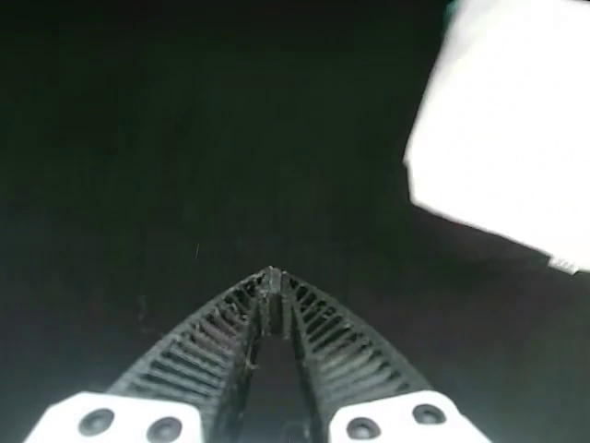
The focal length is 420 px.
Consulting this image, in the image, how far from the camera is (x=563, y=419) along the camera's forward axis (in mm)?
285

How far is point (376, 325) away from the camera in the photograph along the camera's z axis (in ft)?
0.992

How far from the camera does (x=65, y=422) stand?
73 millimetres

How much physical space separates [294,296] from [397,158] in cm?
20.4

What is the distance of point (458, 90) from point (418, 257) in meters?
0.116

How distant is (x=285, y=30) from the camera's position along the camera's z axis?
31.2 cm

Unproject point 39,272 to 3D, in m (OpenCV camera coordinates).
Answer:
(-0.199, 0.045, 0.333)

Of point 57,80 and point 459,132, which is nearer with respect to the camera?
point 459,132

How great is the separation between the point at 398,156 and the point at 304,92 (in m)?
0.083

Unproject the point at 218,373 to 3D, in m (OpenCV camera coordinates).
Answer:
(-0.015, 0.034, 0.091)

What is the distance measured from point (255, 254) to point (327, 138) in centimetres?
9.9

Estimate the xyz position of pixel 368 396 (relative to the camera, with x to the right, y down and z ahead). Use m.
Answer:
(0.016, 0.036, 0.085)

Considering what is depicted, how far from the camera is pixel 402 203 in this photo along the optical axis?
30.1 centimetres

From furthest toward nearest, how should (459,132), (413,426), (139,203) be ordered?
(139,203)
(459,132)
(413,426)

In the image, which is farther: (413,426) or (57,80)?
(57,80)

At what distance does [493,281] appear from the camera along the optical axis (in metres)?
0.296

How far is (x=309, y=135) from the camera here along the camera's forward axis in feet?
1.006

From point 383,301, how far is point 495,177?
0.370ft

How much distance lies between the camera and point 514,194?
247 millimetres

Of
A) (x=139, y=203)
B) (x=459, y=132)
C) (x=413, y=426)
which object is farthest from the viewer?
(x=139, y=203)

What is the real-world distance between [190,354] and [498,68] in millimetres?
247

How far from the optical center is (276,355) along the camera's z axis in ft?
1.015

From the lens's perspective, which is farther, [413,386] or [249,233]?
[249,233]
